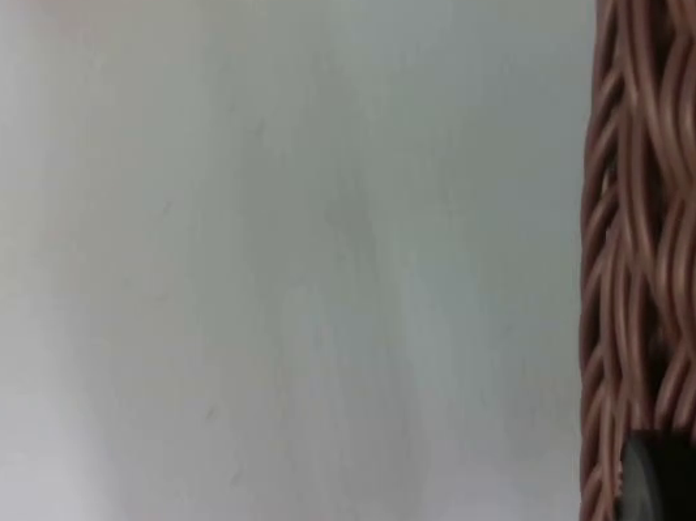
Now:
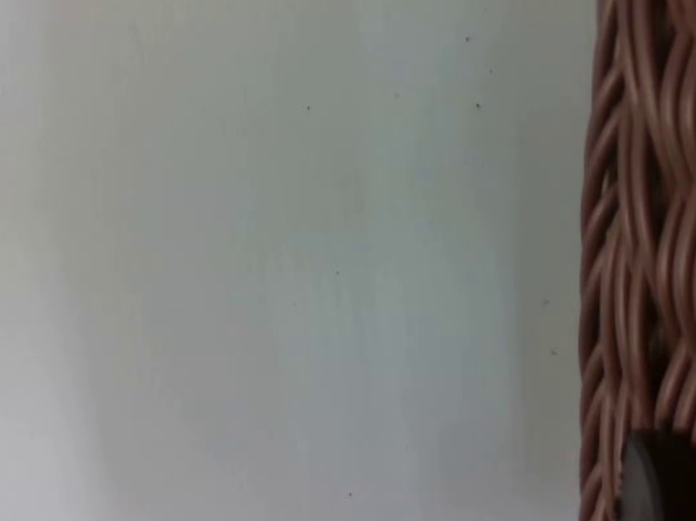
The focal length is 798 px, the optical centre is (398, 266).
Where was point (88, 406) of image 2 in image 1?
out of view
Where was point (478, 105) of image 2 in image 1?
[232, 473]
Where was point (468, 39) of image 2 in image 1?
[209, 407]
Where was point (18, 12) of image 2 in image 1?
out of view
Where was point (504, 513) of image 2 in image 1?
out of view
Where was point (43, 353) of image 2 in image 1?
out of view
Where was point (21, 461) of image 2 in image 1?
out of view
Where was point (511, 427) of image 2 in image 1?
out of view
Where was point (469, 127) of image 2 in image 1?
[224, 500]
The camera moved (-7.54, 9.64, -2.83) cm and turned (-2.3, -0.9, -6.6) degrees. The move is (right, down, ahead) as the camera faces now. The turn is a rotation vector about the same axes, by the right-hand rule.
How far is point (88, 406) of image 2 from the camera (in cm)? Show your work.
In image 1: out of view, so can't triangulate
Estimated depth ≈ 22.1 cm
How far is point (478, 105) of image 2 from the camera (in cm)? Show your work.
In image 1: (232, 473)
Lens distortion: small
With the camera's turn undone = (232, 473) rotated by (2.3, 0.9, 6.6) degrees = (226, 419)
Disparity in y = 419 - 105 = 314 px
Pixels from centre = 419 - 266 = 153 px
Depth = (focal length × move down - pixels from centre × move ahead) / disparity = (798 × 9.64 - 153 × (-2.83)) / 314 = (7692.72 - (-432.99)) / 314 = 8125.71 / 314 = 25.9 cm
